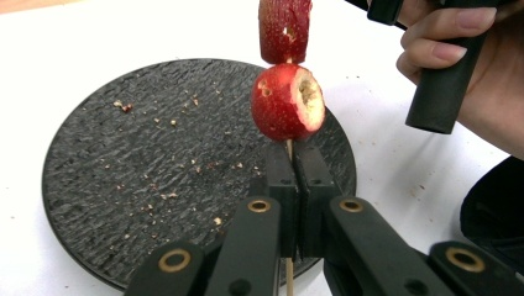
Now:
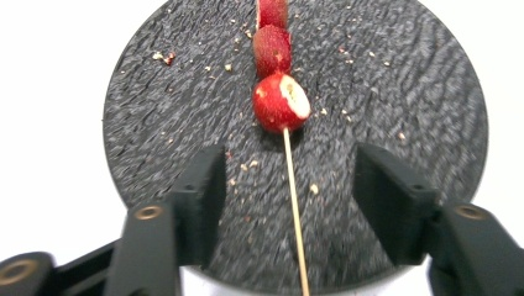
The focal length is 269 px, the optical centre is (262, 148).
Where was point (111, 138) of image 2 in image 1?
[55, 155]
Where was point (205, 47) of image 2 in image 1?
[159, 105]
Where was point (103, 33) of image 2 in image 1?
[79, 82]
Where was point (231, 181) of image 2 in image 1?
[149, 206]
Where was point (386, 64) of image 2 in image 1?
hidden
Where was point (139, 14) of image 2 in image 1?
[114, 74]
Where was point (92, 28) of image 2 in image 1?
[71, 77]
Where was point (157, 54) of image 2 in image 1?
[118, 103]
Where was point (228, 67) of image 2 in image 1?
[173, 122]
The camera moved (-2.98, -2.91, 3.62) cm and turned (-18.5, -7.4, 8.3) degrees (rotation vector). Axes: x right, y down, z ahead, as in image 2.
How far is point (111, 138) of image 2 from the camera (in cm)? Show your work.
In image 1: (55, 155)
Lens distortion: small
Corrected for the turn = (55, 155) rotated by (18.5, 7.4, -8.3) degrees = (98, 96)
Parallax in y = 96 - 138 = -42 px
Pixels from centre = 96 - 148 = -52 px
Depth = (focal length * move down - pixels from centre * move ahead) / parallax = (269 * (-2.91) - (-52) * 3.62) / (-42) = (-782.79 - (-188.24)) / (-42) = -594.55 / (-42) = 14.2 cm
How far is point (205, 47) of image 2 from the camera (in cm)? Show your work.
In image 1: (159, 105)
Lens distortion: small
Corrected for the turn = (159, 105) rotated by (18.5, 7.4, -8.3) degrees = (177, 27)
Parallax in x = 177 - 205 = -28 px
Pixels from centre = 177 - 262 = -85 px
Depth = (focal length * move right - pixels from centre * move ahead) / parallax = (269 * (-2.98) - (-85) * 3.62) / (-28) = (-801.62 - (-307.7)) / (-28) = -493.92 / (-28) = 17.6 cm
